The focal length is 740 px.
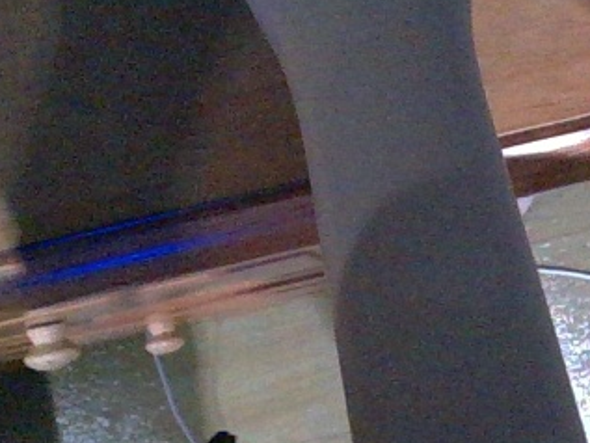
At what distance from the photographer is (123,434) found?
70.4 cm

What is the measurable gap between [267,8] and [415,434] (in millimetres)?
61

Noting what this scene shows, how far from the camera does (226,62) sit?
163mm

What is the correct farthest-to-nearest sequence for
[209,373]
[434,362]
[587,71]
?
[209,373], [587,71], [434,362]

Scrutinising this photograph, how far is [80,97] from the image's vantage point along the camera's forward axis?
169mm

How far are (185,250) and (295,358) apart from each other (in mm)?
525

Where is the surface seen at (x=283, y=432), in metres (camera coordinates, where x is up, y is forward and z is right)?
(-0.193, 0.665, -0.010)

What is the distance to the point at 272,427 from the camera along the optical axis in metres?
0.668

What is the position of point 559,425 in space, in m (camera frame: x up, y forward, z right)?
(-0.021, 0.073, 0.027)

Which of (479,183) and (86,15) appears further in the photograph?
(86,15)

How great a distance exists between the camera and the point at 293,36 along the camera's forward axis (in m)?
0.100

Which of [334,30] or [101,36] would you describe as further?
[101,36]

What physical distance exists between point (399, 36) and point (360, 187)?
0.020 m

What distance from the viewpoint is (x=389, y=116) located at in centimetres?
8.8

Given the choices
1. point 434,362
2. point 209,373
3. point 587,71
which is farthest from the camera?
point 209,373

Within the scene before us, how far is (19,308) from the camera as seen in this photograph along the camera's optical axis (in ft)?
0.554

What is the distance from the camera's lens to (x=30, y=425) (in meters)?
0.728

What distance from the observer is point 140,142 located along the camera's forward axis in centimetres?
16.5

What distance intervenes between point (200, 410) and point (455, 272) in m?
0.639

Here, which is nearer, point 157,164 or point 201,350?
point 157,164

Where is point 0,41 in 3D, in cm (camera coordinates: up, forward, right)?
(4.0, 17.5, -6.6)

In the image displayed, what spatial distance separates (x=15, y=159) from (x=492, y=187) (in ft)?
0.397
